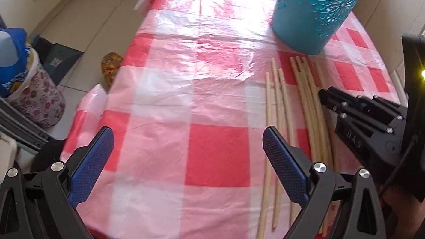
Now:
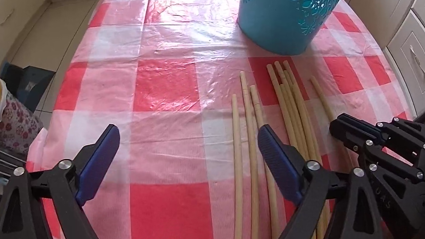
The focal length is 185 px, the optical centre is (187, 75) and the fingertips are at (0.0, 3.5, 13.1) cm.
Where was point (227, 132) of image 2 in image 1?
[262, 96]
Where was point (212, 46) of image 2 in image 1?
[251, 39]
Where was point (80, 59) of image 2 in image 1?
[147, 31]
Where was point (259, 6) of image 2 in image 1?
[289, 13]
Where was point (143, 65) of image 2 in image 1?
[201, 43]
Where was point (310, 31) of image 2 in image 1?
[324, 37]
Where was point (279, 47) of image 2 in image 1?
[299, 46]
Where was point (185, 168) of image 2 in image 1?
[233, 116]
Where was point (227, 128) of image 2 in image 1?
[261, 94]
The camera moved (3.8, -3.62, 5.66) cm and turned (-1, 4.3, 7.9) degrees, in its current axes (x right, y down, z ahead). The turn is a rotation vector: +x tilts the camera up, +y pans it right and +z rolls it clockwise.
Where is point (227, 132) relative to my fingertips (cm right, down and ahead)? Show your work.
Match in image 1: (262, 96)
Lens distortion: small
Corrected for the turn = (262, 96) rotated by (1, -4.3, -7.9) degrees = (248, 83)
Shift in y = 83 - 132 = -49 px
Pixels from centre = 83 - 75 = 8 px
Depth = (focal length × move down - pixels from centre × move ahead) / shift = (185 × (-3.62) - 8 × 5.66) / (-49) = (-669.7 - 45.28) / (-49) = -714.98 / (-49) = 14.6 cm
Right of the camera ≈ 3.4 cm
Down from the camera ≈ 4.7 cm
From the fingertips = (right, down, depth) - fingertips = (3.4, 4.7, 14.6) - (0.0, 3.5, 13.1) = (3.4, 1.2, 1.5) cm
Is that point where the fingertips would close? maybe
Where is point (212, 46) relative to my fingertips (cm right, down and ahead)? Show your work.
Match in image 1: (251, 39)
Lens distortion: too large to triangulate
Depth ≈ 19.5 cm
Right of the camera = (x - centre x) × depth / focal length = (212 - 187) × 19.5 / 185 = 2.6 cm
Down from the camera = (y - centre y) × depth / focal length = (46 - 75) × 19.5 / 185 = -3.1 cm
From the fingertips = (right, down, depth) - fingertips = (2.6, -3.1, 19.5) - (0.0, 3.5, 13.1) = (2.6, -6.6, 6.4) cm
Is that point where the fingertips would close? no
